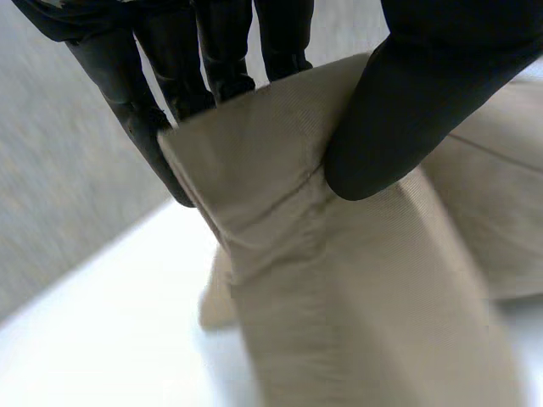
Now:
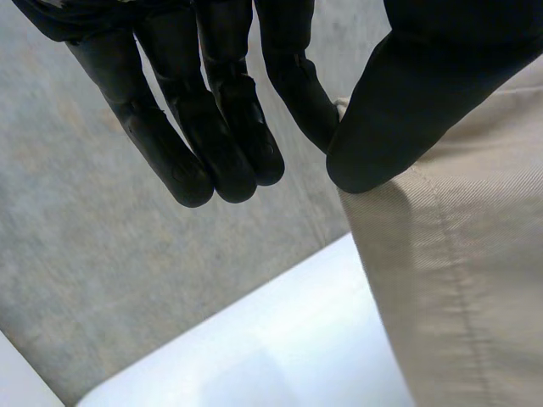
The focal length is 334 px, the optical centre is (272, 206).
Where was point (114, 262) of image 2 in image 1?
out of view
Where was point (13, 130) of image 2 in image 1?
out of view
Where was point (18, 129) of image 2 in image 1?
out of view
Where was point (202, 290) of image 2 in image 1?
[80, 226]
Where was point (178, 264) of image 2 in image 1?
[43, 199]
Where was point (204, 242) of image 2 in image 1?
[70, 172]
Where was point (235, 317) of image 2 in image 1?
[122, 248]
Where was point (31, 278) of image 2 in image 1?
out of view
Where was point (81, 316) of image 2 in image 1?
out of view
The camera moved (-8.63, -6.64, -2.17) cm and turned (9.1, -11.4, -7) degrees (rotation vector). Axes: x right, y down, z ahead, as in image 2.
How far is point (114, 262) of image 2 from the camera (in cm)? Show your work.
Match in image 1: out of view, so can't triangulate
Depth by eye ≈ 58.5 cm
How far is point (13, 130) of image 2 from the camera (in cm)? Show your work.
Match in image 1: out of view, so can't triangulate
Depth by eye ≈ 50.3 cm
